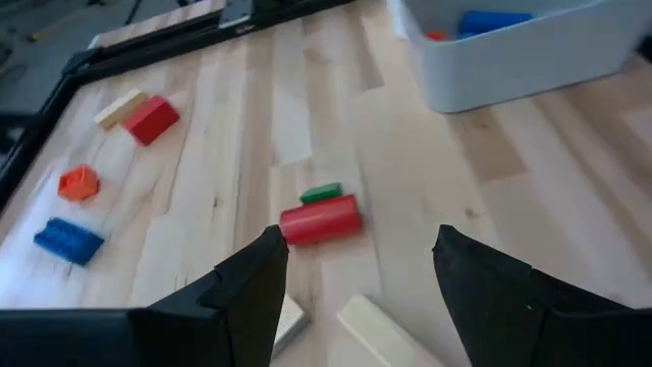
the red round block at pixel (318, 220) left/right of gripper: left
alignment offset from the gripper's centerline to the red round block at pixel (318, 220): left by 2 centimetres, down by 6 centimetres
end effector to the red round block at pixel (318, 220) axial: 14 centimetres
